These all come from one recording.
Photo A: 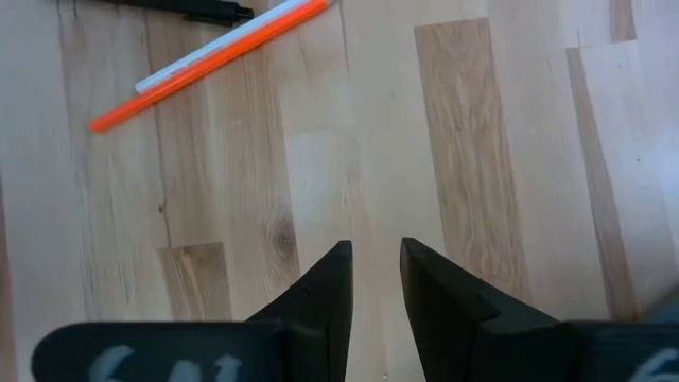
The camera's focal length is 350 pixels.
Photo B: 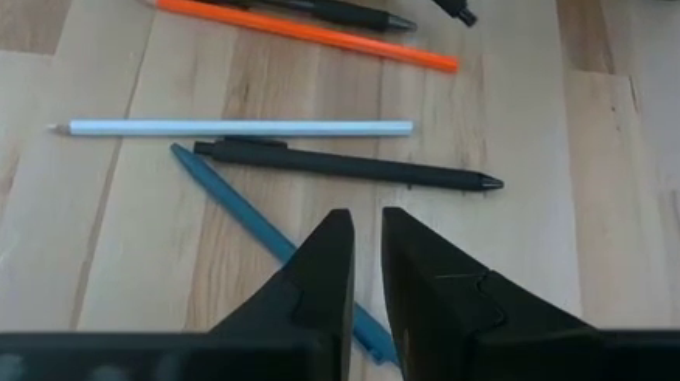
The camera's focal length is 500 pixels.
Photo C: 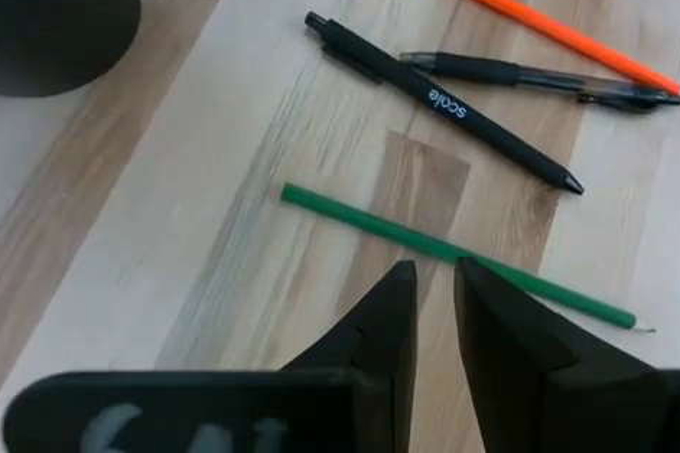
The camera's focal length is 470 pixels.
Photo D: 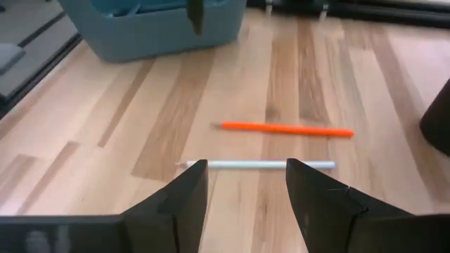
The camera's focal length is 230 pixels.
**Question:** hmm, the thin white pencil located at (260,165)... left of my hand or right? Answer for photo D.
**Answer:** right

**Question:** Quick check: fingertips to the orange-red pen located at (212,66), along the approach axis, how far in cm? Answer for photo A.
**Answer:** 12.6

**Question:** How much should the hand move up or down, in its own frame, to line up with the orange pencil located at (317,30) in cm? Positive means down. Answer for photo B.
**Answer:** -1.7

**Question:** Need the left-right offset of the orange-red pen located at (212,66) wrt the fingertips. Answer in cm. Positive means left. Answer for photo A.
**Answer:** 9.0

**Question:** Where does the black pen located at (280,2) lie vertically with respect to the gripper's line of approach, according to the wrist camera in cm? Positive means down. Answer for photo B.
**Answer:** -3.0

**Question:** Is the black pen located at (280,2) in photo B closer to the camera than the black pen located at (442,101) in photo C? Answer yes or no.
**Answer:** No.

